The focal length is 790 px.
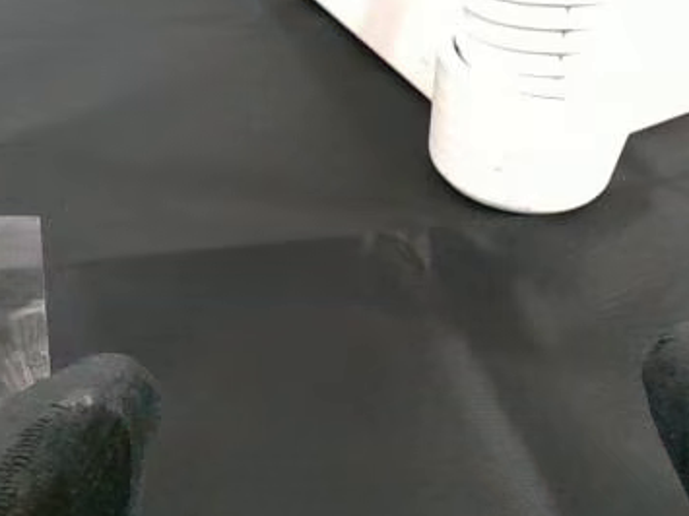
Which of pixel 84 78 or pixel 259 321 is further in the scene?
pixel 84 78

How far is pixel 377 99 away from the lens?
0.25 m

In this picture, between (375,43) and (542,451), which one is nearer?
(542,451)

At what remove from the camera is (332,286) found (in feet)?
0.62

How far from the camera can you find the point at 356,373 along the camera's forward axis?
0.17 meters

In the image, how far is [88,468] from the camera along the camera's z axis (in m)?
0.08

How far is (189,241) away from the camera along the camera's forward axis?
199mm

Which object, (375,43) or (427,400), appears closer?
(427,400)

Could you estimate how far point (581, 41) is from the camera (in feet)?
0.58

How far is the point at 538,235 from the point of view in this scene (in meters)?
0.21

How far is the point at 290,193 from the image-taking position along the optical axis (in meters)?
0.22

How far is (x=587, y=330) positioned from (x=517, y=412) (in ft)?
0.10

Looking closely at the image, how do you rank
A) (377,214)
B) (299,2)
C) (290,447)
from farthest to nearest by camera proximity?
(299,2)
(377,214)
(290,447)

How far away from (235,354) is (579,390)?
0.250 ft

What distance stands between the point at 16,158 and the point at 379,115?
0.10 metres

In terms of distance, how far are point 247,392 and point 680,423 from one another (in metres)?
0.10

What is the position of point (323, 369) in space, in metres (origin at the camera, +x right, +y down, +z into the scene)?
(-0.005, 0.024, 0.172)

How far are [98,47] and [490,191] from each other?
14.3 centimetres

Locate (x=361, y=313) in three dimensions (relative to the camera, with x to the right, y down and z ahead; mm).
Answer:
(4, 13, 185)

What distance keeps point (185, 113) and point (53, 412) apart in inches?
6.83

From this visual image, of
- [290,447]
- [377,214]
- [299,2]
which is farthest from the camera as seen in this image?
[299,2]

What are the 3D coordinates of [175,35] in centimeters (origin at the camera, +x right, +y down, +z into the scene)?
(-5.7, -7.5, 27.2)

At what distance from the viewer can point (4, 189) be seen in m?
0.21
